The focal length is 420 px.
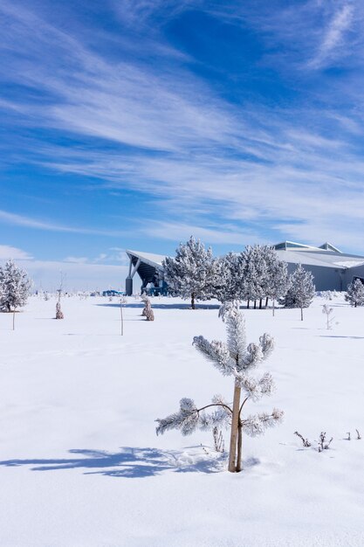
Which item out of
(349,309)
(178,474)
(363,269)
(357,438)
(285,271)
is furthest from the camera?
(363,269)

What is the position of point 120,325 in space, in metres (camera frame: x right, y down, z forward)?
(-3.09, 2.59, 21.17)

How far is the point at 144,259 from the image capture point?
201ft

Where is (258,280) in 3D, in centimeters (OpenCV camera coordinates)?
(661, 64, 3656)

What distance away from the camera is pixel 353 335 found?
15.7m

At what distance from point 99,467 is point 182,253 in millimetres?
34341

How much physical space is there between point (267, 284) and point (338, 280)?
2803 cm

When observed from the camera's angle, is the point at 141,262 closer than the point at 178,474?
No

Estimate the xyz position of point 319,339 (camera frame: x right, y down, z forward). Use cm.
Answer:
(471, 225, 1451)

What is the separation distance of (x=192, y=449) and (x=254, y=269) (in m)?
32.9

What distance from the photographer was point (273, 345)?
3.89 meters

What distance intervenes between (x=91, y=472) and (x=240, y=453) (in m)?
1.37

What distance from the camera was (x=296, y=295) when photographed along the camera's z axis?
38469 mm

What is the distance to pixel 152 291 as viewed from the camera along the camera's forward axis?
2542 inches

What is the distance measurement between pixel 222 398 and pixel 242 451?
2.17 ft

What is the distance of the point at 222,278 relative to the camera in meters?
37.5

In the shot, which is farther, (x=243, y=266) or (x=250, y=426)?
(x=243, y=266)

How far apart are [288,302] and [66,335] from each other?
27690mm

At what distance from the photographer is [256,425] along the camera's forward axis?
3975 millimetres

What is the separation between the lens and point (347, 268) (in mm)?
60500

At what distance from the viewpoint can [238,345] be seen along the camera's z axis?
3.92 meters

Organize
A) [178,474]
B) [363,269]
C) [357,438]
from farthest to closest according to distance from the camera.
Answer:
[363,269] → [357,438] → [178,474]

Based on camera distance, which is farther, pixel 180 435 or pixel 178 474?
pixel 180 435
